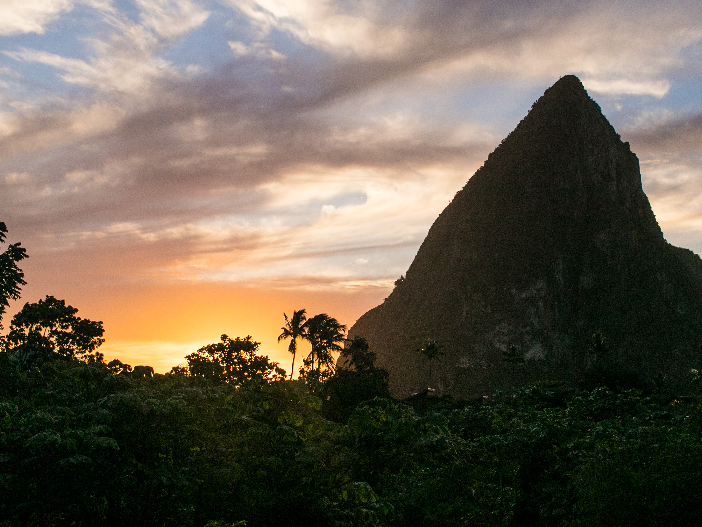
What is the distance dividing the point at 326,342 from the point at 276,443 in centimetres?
6232

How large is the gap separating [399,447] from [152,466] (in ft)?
16.7

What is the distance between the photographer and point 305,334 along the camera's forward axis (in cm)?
7496

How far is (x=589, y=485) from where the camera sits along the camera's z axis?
8.66 m

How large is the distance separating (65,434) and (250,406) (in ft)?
18.4

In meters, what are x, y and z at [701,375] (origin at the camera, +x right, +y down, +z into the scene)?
(19.14, 6.14, 31.95)

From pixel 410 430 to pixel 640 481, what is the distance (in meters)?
4.71

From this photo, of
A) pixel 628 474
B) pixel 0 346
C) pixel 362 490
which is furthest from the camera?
pixel 0 346

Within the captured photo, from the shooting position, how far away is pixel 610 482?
8327 millimetres

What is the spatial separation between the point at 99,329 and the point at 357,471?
126 feet

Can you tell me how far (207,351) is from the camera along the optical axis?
1022 inches

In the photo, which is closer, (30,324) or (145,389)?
(145,389)

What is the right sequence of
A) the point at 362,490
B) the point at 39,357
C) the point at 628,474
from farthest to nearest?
1. the point at 39,357
2. the point at 362,490
3. the point at 628,474

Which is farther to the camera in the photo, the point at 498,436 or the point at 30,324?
the point at 30,324

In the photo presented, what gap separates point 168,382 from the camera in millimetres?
10385

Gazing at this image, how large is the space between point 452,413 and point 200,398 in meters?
15.4

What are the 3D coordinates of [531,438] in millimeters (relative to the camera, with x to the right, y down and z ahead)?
(4814, 4669, 15962)

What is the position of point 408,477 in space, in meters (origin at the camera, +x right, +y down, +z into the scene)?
(1.71, 6.30, 17.88)

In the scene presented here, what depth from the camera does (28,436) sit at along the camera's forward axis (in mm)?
8016

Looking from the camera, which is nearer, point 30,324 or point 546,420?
point 546,420

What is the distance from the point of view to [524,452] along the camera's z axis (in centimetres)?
1579

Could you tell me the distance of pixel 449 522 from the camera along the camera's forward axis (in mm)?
16587

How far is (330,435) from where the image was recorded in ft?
38.8
